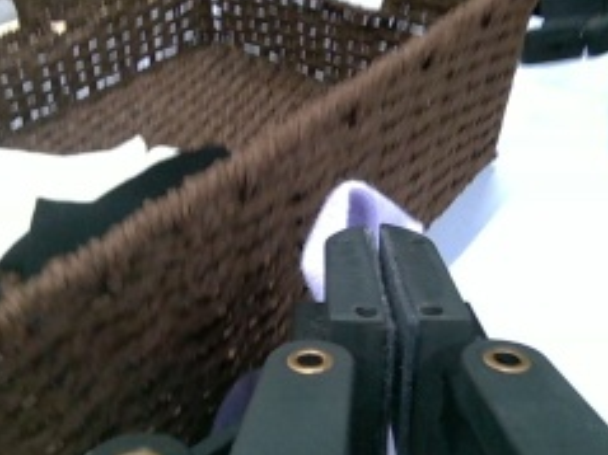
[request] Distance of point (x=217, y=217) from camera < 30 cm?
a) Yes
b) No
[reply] a)
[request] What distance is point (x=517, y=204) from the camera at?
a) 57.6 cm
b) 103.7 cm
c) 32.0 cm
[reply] c)
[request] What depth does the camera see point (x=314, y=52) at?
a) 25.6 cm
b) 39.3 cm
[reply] b)
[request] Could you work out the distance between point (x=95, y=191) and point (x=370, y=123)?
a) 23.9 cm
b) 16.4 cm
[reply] b)
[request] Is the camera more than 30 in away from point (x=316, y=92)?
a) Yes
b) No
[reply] b)
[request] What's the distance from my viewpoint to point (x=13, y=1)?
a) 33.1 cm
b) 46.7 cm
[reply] a)
